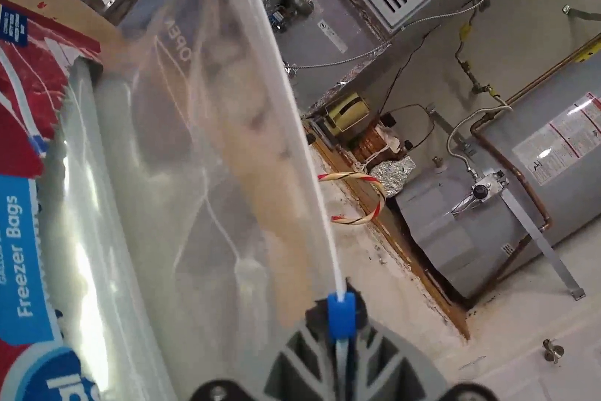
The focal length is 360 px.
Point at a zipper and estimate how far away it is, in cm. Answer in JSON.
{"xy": [342, 315], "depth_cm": 10.6}
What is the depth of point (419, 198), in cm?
153.1
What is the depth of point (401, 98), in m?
1.82
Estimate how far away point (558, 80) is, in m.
1.40
